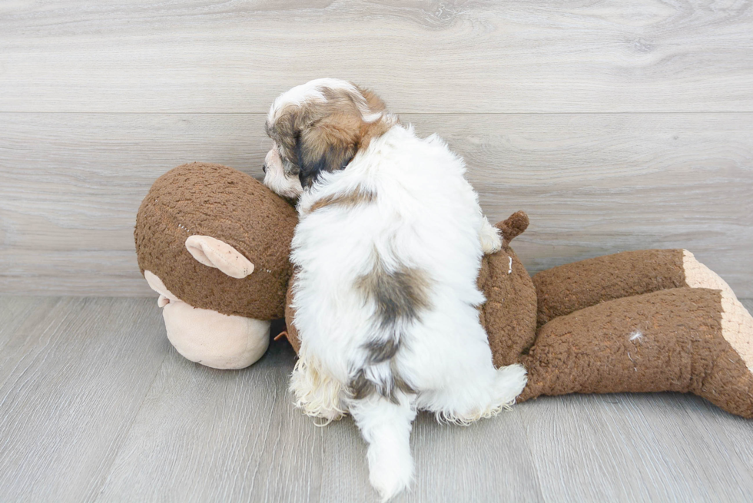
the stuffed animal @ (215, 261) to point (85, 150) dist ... 23.1 cm.
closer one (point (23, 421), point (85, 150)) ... Point (23, 421).
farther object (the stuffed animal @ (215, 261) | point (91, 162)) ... Point (91, 162).
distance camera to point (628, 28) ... 62.4 cm.
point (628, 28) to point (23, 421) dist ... 62.8 cm.
